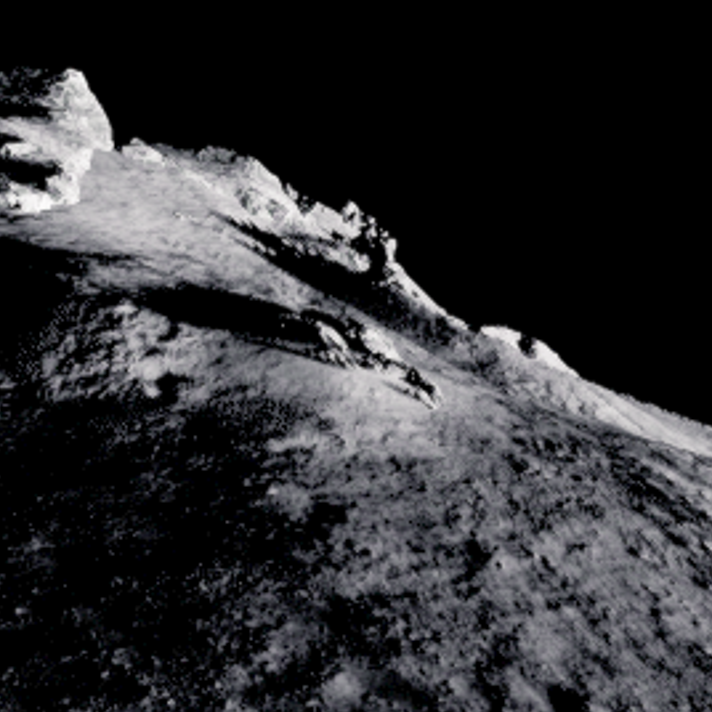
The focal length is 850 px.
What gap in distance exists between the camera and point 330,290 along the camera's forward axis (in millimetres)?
62502

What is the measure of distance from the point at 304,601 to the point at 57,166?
173 ft

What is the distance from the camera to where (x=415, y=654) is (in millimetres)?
9971

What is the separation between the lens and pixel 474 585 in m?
13.6

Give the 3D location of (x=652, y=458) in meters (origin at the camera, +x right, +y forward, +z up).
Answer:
(11.84, 35.46, -4.25)

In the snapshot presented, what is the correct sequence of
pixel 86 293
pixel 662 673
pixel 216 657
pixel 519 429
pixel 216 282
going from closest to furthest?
pixel 216 657
pixel 662 673
pixel 86 293
pixel 519 429
pixel 216 282

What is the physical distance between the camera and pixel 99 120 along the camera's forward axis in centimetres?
7372

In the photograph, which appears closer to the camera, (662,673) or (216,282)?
(662,673)

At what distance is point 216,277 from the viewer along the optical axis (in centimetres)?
4820

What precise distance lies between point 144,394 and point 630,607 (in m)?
12.1

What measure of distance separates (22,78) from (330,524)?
7070 cm

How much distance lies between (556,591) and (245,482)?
5.92 metres

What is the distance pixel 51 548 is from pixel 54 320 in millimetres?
13994

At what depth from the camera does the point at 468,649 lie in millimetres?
10685

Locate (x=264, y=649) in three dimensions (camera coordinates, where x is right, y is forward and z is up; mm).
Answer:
(-992, 8773, -3117)

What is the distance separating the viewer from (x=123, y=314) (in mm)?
24760

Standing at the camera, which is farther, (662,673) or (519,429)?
(519,429)

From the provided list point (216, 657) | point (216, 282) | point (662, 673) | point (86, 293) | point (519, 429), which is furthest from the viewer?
point (216, 282)

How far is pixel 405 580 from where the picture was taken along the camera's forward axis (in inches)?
506

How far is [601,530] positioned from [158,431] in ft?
34.7

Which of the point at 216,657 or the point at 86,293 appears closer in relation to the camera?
the point at 216,657

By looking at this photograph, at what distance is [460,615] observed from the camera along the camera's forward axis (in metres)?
12.0

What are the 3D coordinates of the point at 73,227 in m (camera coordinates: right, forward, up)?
(-15.41, 45.18, 6.88)
